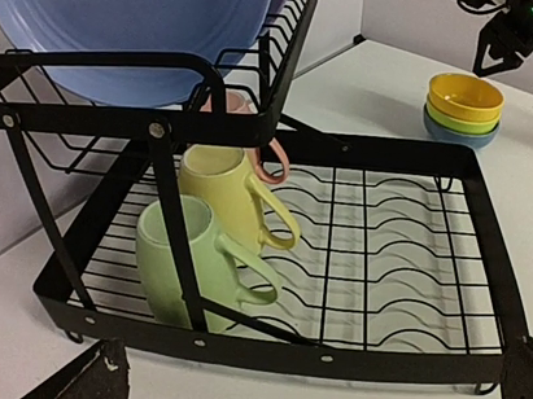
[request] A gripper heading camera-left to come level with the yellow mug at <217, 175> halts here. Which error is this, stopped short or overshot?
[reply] Stopped short
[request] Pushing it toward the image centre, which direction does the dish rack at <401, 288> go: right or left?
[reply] Left
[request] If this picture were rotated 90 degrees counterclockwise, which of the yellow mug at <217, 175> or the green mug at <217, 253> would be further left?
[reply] The yellow mug
